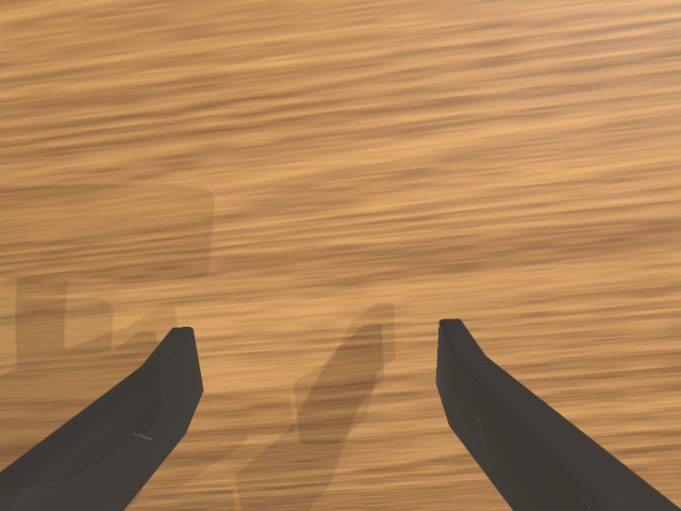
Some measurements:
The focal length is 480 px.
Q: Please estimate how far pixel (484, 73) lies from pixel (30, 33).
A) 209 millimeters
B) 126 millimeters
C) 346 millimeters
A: B
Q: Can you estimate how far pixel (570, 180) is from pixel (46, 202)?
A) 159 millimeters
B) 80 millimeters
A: A
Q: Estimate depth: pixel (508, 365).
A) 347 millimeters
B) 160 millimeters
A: B
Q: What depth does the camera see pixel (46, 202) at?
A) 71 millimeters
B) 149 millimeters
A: B
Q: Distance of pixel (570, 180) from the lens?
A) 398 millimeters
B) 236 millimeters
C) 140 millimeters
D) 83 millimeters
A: C
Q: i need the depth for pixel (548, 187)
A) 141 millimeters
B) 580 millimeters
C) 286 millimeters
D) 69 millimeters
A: A
